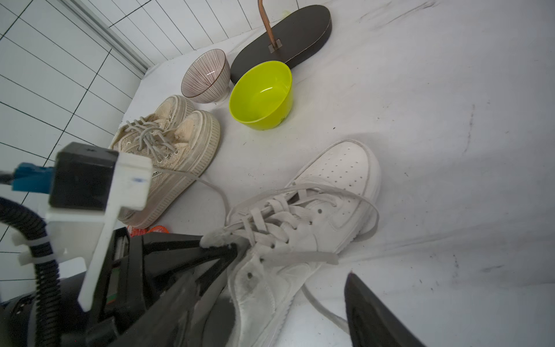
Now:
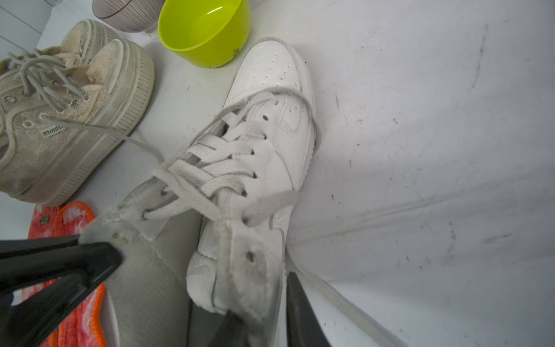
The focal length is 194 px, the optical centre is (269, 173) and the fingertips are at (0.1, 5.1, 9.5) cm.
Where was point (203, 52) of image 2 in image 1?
[261, 123]
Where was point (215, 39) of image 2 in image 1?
[270, 115]
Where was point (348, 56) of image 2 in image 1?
[367, 124]
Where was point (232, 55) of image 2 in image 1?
[279, 122]
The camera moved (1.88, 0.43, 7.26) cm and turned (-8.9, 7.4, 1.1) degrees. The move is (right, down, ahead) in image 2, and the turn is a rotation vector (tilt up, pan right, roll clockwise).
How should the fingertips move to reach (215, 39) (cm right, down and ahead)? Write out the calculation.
Same point in image 1: (270, 115)
Lens distortion: small, but non-square pixels can throw off triangulation
Estimated depth ≈ 20.2 cm
Right of the camera ≈ -5.7 cm
Down from the camera ≈ -13.0 cm
From the fingertips = (right, down, depth) - fingertips = (-5.7, -13.0, 20.2) - (0.1, 5.1, 9.5) = (-5.8, -18.1, 10.7) cm
If I closed now, would that point be between the fingertips? no
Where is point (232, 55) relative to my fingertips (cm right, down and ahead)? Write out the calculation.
Same point in image 1: (279, 122)
Lens distortion: small, but non-square pixels can throw off triangulation
Estimated depth ≈ 23.3 cm
Right of the camera ≈ -4.5 cm
Down from the camera ≈ -13.2 cm
From the fingertips = (right, down, depth) - fingertips = (-4.5, -13.2, 23.3) - (0.1, 5.1, 9.5) = (-4.6, -18.3, 13.8) cm
If I closed now, would that point be between the fingertips? no
